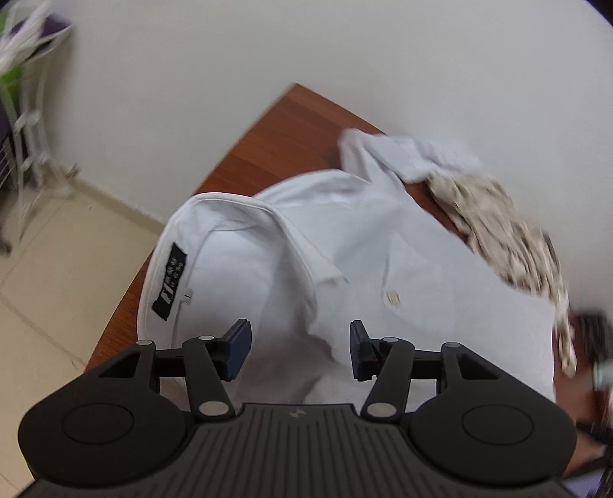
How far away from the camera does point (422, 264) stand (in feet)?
1.209

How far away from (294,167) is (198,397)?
34.5 centimetres

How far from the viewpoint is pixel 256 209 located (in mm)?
214

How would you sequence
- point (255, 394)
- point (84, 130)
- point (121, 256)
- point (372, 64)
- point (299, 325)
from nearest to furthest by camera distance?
point (255, 394) < point (299, 325) < point (372, 64) < point (84, 130) < point (121, 256)

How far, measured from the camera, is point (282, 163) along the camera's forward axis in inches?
14.41

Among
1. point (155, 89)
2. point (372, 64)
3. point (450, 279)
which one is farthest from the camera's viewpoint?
point (155, 89)

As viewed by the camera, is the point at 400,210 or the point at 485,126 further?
the point at 485,126

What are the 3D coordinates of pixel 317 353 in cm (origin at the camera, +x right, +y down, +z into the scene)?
(1.4, 8.0, 22.9)

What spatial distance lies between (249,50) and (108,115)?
20.46 inches

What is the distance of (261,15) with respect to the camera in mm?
434

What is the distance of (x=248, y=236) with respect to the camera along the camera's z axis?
237mm

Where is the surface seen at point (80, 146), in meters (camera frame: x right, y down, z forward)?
(-0.830, -0.416, 0.784)

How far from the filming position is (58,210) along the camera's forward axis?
2.889 feet

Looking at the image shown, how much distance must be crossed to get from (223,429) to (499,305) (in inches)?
20.09

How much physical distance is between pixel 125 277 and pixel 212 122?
0.641m

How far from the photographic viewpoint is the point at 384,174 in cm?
37.0

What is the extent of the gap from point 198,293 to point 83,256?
99.2 cm

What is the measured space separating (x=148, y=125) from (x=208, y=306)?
744 mm

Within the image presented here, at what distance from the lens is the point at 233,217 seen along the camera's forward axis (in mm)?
228

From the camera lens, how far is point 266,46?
1.612ft

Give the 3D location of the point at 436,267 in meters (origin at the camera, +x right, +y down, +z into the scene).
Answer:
(0.194, 0.016, 0.378)

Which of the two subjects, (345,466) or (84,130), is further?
(84,130)

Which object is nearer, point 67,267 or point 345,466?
point 345,466
